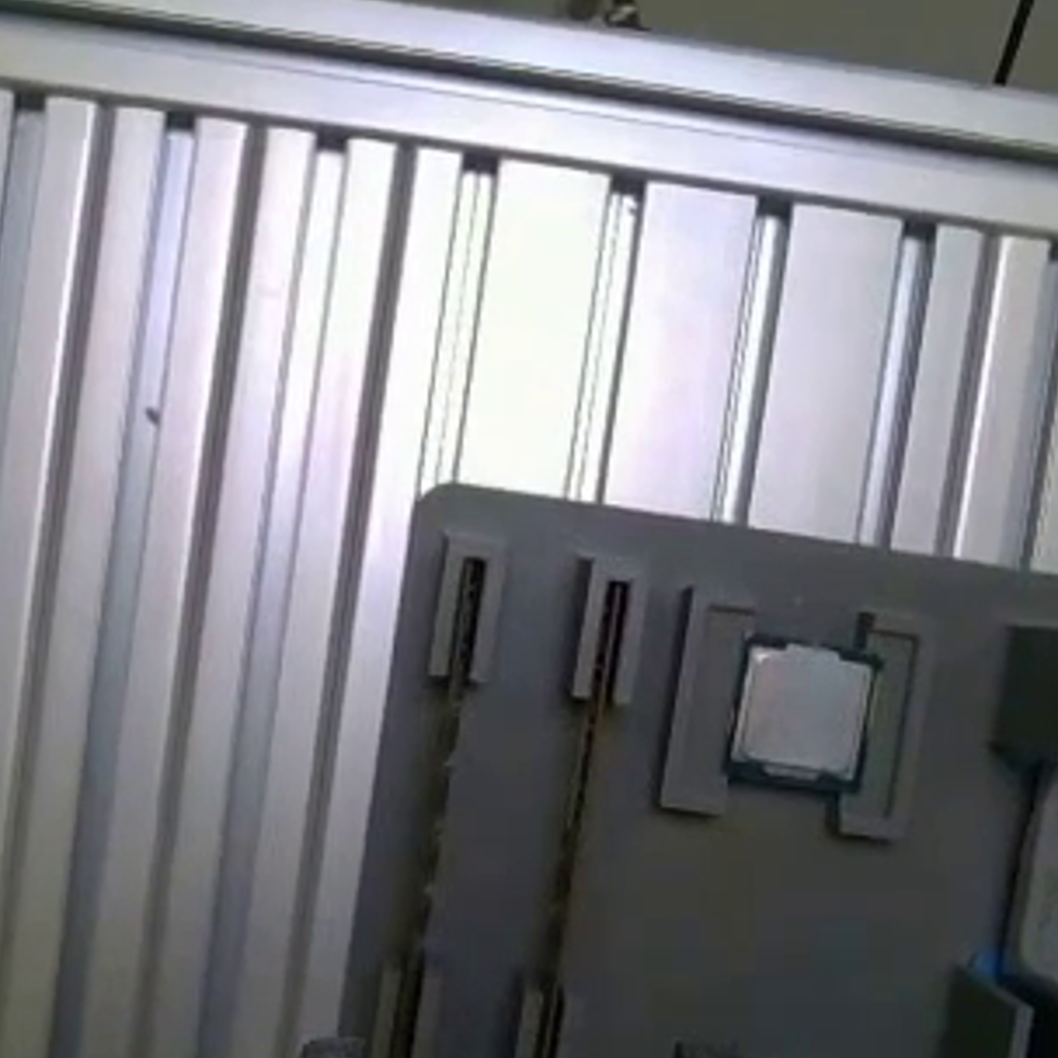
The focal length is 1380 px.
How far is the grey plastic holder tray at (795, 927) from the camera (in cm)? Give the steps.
Actual span ~ 16.9 cm
Edges: (372, 848), (998, 940)
Apparent span = sqrt((998 - 372)**2 + (940 - 848)**2) = 633 px
Distance from the camera = focal length * actual span / apparent span = 1380 * 16.9 / 633 = 36.8 cm
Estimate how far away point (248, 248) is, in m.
0.362
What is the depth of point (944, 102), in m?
0.360
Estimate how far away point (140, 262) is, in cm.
36.1
